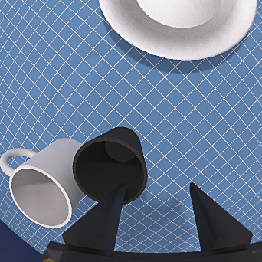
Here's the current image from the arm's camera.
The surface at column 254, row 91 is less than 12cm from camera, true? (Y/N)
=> N
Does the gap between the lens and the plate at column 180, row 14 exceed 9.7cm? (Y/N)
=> Y
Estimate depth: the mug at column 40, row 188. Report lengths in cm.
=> Approx. 21.8cm
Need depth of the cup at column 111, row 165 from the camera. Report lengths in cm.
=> Approx. 22.4cm
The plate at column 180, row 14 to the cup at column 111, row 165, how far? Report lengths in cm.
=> Approx. 19.2cm
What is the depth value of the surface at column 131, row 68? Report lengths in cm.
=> Approx. 21.0cm
